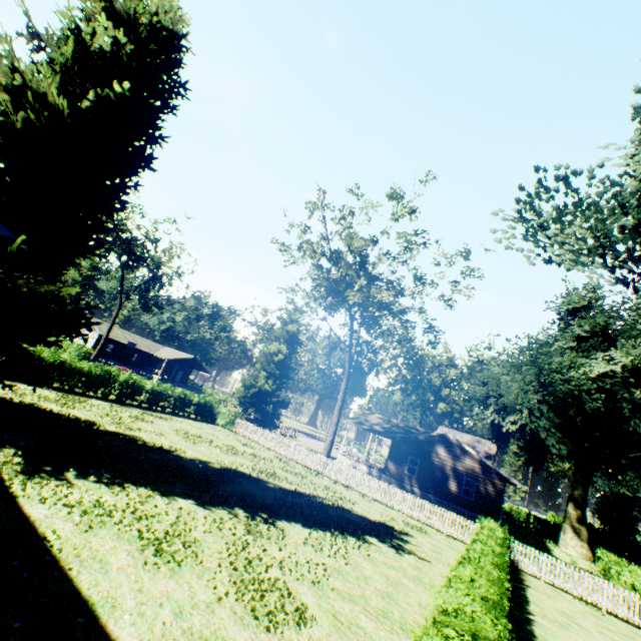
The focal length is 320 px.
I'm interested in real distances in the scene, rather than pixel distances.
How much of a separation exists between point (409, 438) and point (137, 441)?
2478 cm

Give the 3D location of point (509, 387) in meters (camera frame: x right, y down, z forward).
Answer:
(19.46, 6.86, 33.03)

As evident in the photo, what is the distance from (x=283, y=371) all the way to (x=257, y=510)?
2632 centimetres

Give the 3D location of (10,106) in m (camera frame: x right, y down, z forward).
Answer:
(-10.15, -7.00, 10.49)

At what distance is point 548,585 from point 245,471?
1712 centimetres

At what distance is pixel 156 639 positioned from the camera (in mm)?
4965

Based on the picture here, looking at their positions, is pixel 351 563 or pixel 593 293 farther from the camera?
pixel 593 293

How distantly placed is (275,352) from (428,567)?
28.4m

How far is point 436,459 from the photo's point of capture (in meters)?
30.0

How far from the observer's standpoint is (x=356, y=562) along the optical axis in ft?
35.1

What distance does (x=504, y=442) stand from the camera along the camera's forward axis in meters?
39.5

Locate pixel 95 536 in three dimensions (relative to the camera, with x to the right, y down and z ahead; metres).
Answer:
(-4.88, 4.69, 6.96)

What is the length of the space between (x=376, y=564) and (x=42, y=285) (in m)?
18.5

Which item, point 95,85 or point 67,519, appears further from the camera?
point 95,85

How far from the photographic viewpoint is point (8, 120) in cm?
1069

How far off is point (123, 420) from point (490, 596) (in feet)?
62.9

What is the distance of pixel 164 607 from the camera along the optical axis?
5.67m

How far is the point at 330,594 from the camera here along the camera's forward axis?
26.6 ft

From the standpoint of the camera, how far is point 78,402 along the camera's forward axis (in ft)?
62.2

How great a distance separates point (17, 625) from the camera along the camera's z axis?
430 cm

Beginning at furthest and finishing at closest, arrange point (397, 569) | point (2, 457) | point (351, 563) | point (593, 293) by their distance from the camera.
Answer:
point (593, 293)
point (397, 569)
point (351, 563)
point (2, 457)

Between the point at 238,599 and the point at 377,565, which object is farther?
the point at 377,565

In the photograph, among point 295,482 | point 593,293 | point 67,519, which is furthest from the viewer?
point 593,293
